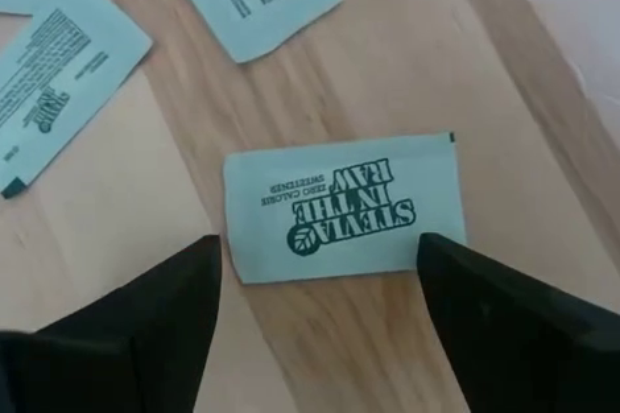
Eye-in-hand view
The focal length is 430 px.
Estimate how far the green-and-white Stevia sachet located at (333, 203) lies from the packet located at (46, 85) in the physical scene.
~9.0 cm
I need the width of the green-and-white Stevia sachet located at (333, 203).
~3.5 cm
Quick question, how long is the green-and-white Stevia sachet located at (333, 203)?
~6.3 cm
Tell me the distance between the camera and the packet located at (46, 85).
~12.5 cm
